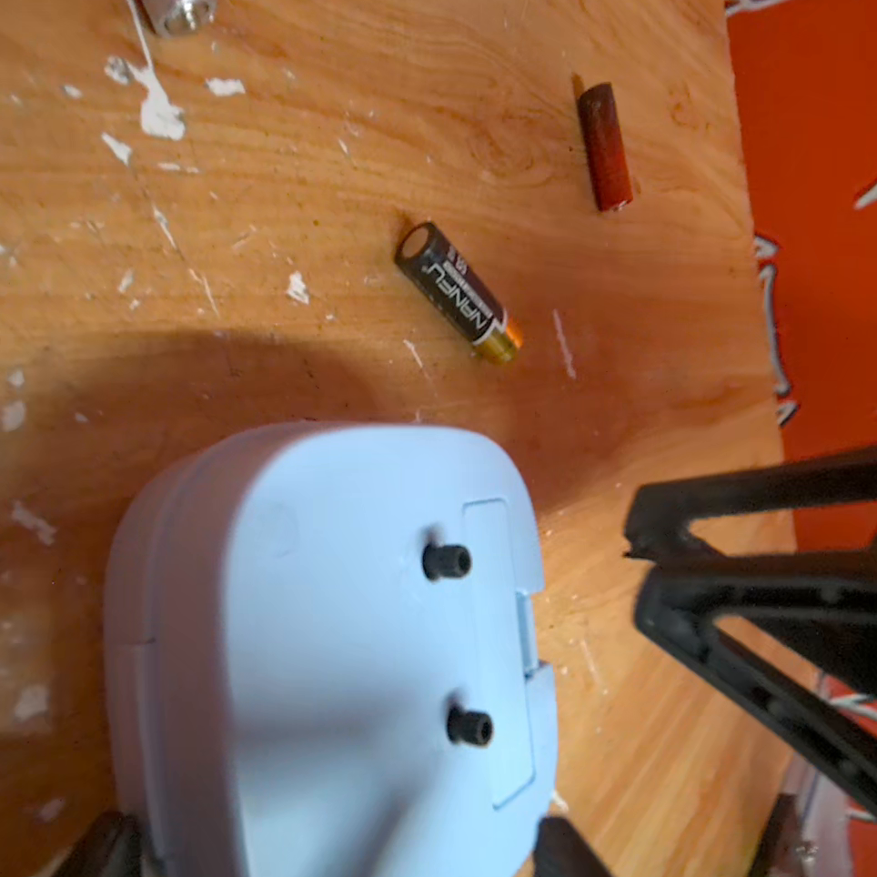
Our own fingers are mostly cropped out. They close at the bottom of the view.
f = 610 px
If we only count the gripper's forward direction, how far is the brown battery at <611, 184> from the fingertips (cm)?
About 24.1 cm
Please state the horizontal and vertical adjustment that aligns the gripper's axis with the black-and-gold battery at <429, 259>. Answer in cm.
Right: 2.1 cm and up: 6.8 cm
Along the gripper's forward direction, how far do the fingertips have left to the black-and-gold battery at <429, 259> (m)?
About 0.116 m
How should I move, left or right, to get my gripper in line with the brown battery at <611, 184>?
Right
